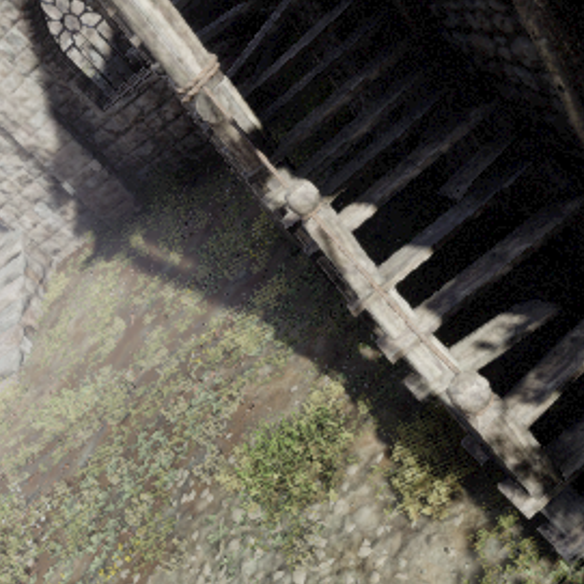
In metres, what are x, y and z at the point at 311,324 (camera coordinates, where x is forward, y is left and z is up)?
(10.30, -0.33, -0.51)

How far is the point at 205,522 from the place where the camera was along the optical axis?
865cm

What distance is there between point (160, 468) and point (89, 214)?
12.0m

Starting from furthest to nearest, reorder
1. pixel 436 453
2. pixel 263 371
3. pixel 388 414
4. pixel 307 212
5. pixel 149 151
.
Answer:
pixel 149 151 > pixel 263 371 > pixel 388 414 > pixel 436 453 > pixel 307 212

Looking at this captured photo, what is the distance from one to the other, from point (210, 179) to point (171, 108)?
6.56 feet

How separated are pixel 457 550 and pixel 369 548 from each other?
1.00 meters

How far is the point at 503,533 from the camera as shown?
5.65 metres

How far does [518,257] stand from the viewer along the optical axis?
19.2ft

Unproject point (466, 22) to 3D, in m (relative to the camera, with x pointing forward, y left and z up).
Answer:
(5.91, -1.51, 2.27)

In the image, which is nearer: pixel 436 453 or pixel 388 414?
pixel 436 453

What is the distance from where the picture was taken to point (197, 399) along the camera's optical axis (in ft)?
36.1

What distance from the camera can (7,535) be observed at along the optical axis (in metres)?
12.0

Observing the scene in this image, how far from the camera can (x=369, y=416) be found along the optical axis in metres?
7.98

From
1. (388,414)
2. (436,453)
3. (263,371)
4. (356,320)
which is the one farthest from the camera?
(263,371)

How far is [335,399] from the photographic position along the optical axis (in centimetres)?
848

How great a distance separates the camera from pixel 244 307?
483 inches

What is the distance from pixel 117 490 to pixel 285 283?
420 centimetres

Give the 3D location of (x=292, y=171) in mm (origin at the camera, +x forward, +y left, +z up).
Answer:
(7080, -32, 1195)

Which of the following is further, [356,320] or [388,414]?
[356,320]

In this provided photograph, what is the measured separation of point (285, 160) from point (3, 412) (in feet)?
42.0

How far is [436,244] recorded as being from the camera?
6169mm

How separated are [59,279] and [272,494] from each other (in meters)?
13.6
